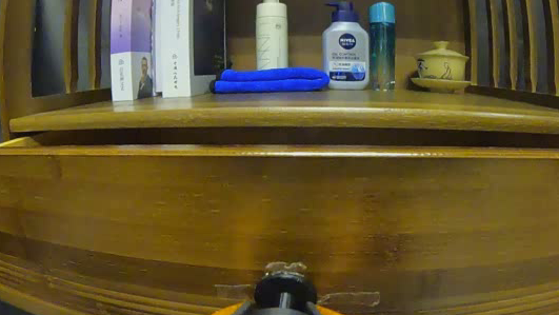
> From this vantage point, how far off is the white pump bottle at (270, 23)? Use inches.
About 16.9 inches.
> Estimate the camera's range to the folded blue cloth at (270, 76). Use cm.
About 39.5 centimetres.
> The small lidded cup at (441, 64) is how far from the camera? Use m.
About 0.412 metres.
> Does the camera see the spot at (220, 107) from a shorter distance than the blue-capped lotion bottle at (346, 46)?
Yes.
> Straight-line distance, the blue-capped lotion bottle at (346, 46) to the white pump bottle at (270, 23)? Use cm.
About 10.8 centimetres.
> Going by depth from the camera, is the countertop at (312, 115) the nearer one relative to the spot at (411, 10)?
Yes.
